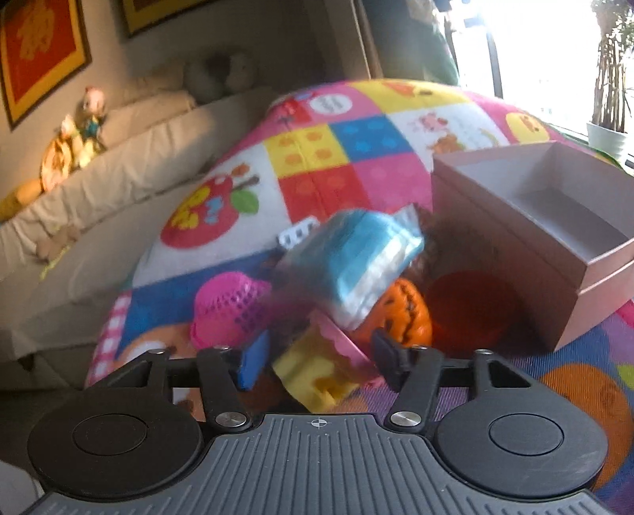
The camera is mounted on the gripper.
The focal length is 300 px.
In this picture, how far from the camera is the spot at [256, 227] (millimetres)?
325 mm.
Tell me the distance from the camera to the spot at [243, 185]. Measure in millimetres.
356 mm.
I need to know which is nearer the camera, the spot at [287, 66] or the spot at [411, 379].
The spot at [411, 379].
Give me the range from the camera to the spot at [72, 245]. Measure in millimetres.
925 mm.
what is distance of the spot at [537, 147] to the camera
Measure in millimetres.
261 mm.
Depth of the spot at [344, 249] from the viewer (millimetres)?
160 mm.
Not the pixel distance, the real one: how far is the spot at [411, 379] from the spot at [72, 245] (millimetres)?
1361 mm.
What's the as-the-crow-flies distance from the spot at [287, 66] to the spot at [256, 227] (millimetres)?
1111 mm.
